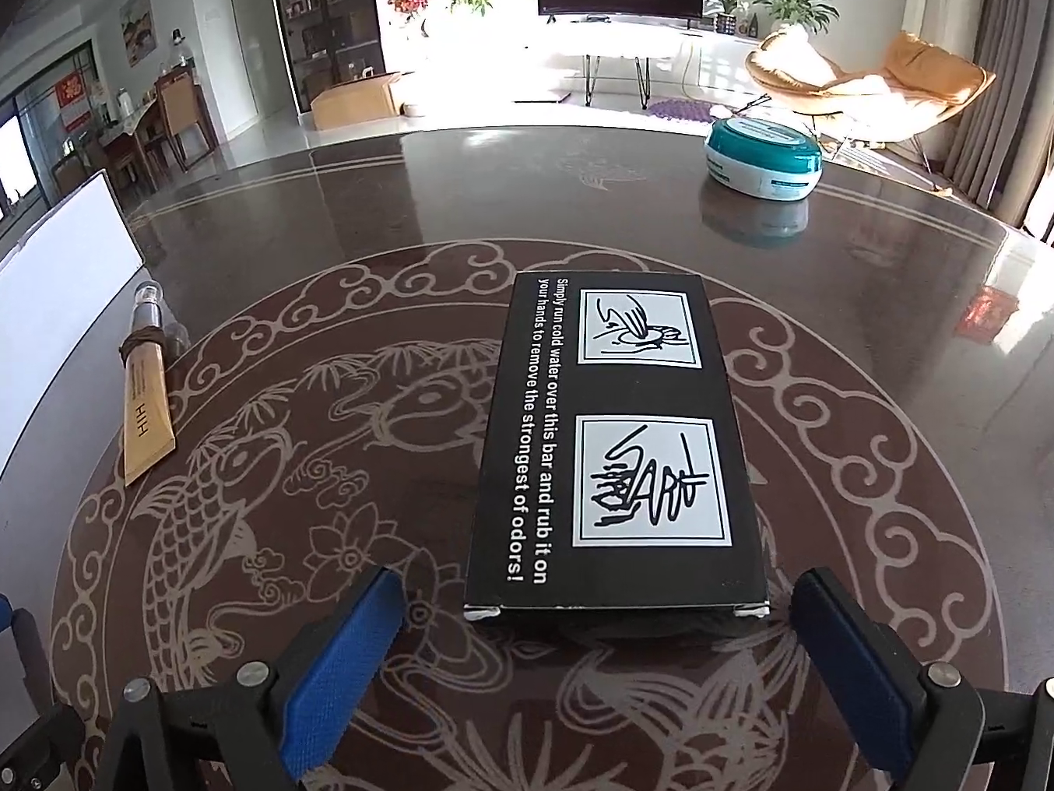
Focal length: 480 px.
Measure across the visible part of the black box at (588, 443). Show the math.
True size: about 5.6 cm
Endpoints: (485, 445), (740, 442)
Size in the image = sqrt((740 - 485)^2 + (445 - 442)^2) = 255 px
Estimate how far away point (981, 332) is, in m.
0.185
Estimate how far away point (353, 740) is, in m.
0.091
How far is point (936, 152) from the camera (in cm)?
163.0
